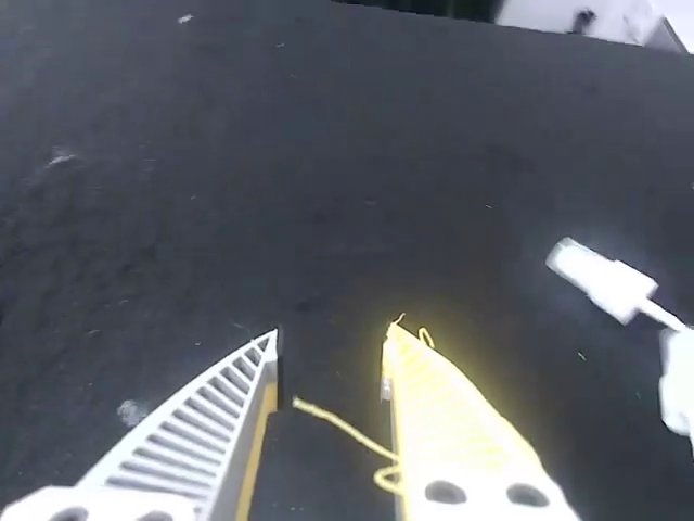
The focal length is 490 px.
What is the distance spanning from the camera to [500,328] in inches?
9.09

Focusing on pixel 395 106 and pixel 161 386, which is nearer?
pixel 161 386

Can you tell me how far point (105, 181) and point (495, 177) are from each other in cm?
21.7

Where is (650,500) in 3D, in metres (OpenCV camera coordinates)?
(0.124, 0.096, 0.191)

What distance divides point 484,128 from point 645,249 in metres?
0.114

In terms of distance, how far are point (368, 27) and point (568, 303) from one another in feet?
0.808

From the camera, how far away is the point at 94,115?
0.297 metres

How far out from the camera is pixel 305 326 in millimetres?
226

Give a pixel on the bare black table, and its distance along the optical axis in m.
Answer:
(218, 163), 0.279 m

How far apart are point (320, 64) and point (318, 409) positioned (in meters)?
0.236

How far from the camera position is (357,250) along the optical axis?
251 millimetres

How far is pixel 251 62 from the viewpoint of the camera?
0.336m

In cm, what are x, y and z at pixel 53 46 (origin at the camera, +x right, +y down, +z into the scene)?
(-19.1, -14.2, 33.7)

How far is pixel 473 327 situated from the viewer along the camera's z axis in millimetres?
231

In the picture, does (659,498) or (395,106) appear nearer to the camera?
(659,498)

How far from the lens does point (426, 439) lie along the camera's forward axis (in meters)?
0.089

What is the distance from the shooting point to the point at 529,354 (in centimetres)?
22.5
